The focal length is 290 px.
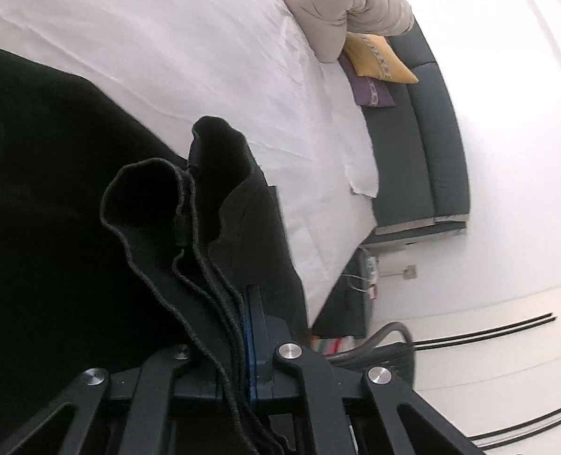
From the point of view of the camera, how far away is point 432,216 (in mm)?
1672

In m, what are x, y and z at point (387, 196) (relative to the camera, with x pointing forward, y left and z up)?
(1.712, -0.665, 0.188)

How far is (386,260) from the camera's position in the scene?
1.991 m

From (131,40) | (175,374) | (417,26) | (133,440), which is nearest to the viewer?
(133,440)

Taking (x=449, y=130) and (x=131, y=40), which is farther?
(x=449, y=130)

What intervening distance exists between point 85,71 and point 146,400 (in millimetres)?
185

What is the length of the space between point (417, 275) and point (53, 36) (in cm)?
217.9

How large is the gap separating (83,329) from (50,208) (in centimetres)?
6.6

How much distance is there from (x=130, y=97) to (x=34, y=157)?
0.306 feet

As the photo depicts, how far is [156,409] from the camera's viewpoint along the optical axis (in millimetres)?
57

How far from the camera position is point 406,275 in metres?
1.944

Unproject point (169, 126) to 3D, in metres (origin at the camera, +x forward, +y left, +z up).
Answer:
(0.210, 0.086, 0.082)

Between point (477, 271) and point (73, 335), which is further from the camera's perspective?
point (477, 271)

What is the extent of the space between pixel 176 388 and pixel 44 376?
0.090 meters

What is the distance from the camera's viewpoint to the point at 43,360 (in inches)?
3.76

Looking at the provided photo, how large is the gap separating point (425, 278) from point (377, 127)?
1090 millimetres

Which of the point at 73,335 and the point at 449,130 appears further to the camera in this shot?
the point at 449,130

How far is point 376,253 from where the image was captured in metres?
2.009

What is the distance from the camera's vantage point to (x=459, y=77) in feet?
5.104

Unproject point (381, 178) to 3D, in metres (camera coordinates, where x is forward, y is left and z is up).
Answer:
(1.705, -0.630, 0.296)

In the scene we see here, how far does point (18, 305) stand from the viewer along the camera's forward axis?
90mm

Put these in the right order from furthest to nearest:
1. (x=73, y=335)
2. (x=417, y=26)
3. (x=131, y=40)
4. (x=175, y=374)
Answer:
(x=417, y=26), (x=131, y=40), (x=73, y=335), (x=175, y=374)

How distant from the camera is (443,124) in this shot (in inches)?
62.92
